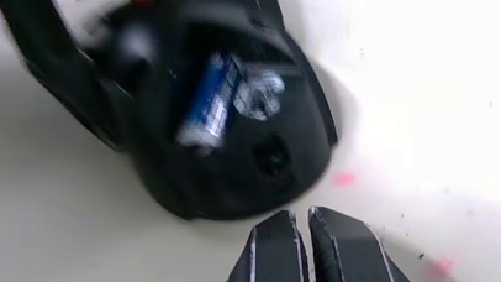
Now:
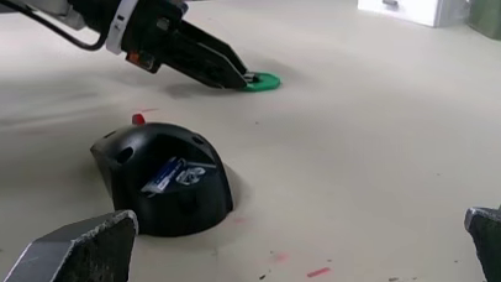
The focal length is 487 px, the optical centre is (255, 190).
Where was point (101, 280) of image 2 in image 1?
on the gripper
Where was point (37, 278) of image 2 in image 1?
on the gripper
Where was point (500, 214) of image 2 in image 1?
on the gripper
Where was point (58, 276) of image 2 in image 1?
on the gripper
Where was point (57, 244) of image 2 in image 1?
on the gripper
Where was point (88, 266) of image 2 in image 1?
on the gripper
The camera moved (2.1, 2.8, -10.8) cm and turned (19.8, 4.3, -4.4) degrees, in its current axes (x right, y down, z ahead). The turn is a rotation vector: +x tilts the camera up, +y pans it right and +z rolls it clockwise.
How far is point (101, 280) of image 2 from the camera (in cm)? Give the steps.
Match in image 1: it moves with the camera, so can't triangulate
Estimated depth ≈ 8.2 cm
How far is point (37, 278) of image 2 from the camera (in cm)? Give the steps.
Match in image 1: it moves with the camera, so can't triangulate
Estimated depth ≈ 6.6 cm
